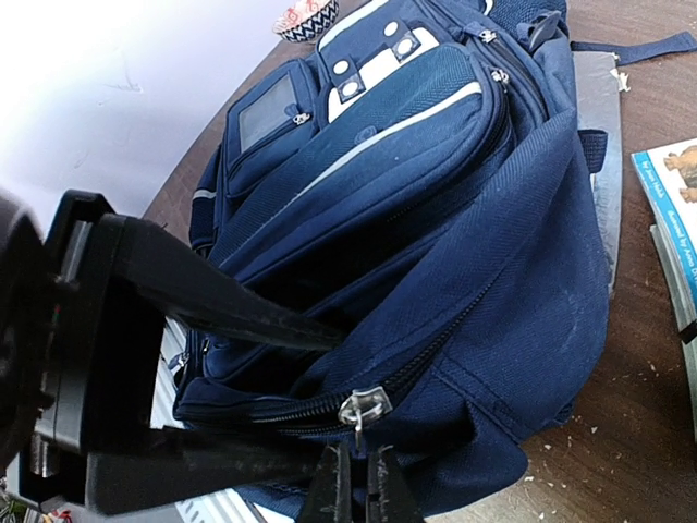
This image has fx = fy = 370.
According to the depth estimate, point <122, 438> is 9.2 cm from the camera.
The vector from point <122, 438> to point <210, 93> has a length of 64.9 cm.
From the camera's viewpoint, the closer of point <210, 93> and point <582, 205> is point <582, 205>.
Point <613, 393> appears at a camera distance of 16.6 cm.
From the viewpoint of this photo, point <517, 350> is 10.4 cm away.
